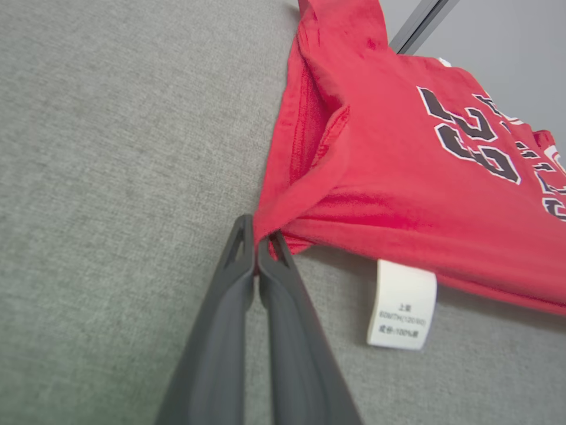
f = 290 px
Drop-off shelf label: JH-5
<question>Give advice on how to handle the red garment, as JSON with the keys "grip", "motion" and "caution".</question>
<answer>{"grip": "pinch the fabric firmly at an edge", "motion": "lift and move slowly to keep the cloth smooth", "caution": "avoid snagging or tearing the cloth"}</answer>
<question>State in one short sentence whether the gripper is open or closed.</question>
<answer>The gripper is closed, with its tips together on a bit of fabric.</answer>
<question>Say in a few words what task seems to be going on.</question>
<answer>Folding or straightening a piece of clothing</answer>
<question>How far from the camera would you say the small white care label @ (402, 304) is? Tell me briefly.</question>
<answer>4.6 inches.</answer>
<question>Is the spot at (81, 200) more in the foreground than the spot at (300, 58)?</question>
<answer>yes</answer>
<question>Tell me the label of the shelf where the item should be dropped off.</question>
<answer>Shelf JH-5</answer>
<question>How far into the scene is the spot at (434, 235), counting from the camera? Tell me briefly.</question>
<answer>It's about 5.8 inches away.</answer>
